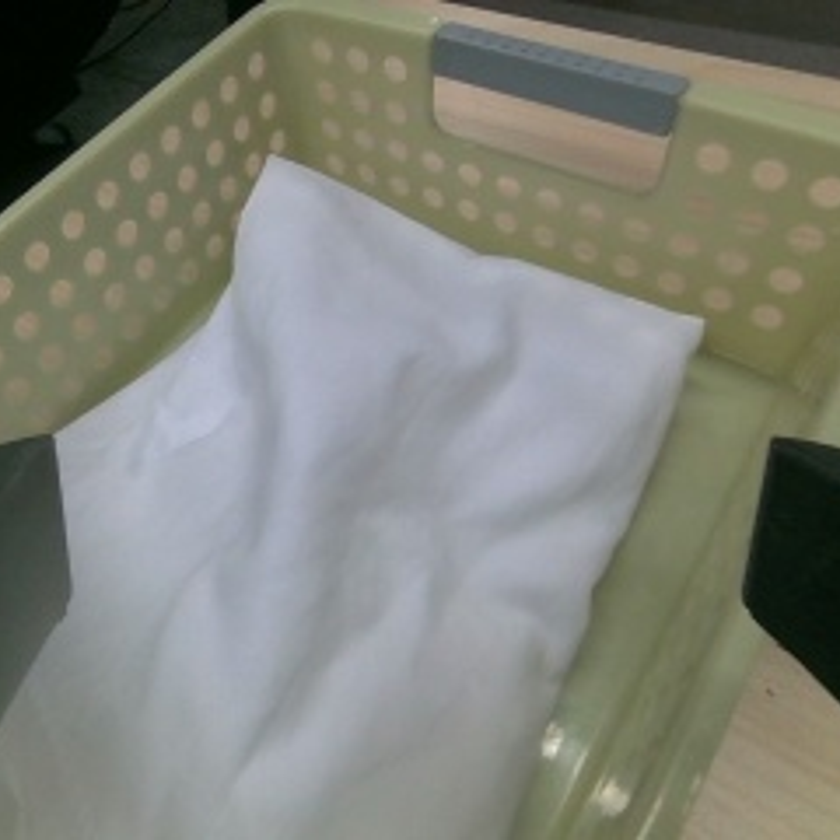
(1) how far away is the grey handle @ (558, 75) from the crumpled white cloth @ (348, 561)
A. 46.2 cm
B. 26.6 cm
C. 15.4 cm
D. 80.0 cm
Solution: C.
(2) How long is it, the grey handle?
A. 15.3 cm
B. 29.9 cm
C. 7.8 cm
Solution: C.
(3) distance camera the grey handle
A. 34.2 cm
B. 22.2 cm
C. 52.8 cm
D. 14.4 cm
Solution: B.
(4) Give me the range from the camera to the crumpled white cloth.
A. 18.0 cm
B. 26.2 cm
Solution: A.
